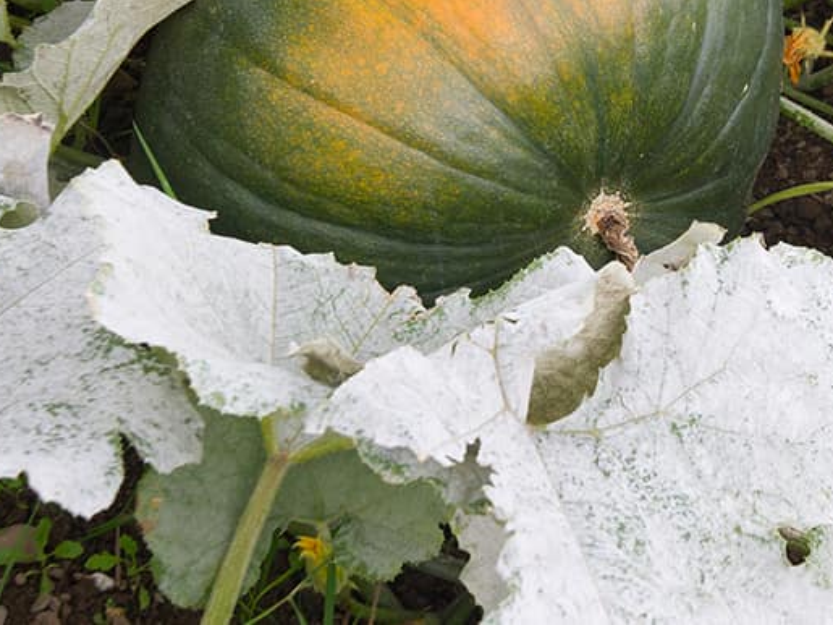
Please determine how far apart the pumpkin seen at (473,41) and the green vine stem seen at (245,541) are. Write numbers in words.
One foot.
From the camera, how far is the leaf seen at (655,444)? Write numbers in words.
Four feet.
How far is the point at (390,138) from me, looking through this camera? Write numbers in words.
Four feet.
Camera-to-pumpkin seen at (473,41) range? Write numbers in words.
Four feet.
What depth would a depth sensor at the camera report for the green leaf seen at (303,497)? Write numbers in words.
Four feet.
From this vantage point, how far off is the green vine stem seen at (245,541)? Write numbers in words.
Four feet.
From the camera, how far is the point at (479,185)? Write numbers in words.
Four feet.
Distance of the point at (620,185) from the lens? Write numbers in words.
Four feet.
